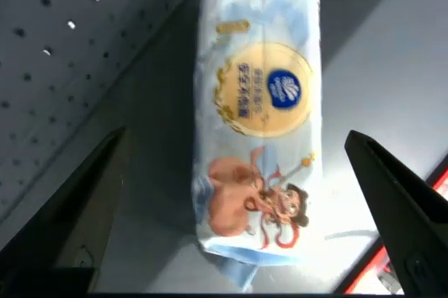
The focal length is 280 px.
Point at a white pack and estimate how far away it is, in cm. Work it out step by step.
Pixel: (257, 172)
Edges: (195, 130), (320, 130)
Apparent size = 320 - 195 = 125 px
True size ≈ 7.4 cm
Distance = focal length · true size / apparent size = 280 · 7.4 / 125 = 16.6 cm
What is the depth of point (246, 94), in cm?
16.1
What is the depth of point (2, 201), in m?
0.265
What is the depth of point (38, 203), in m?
0.278
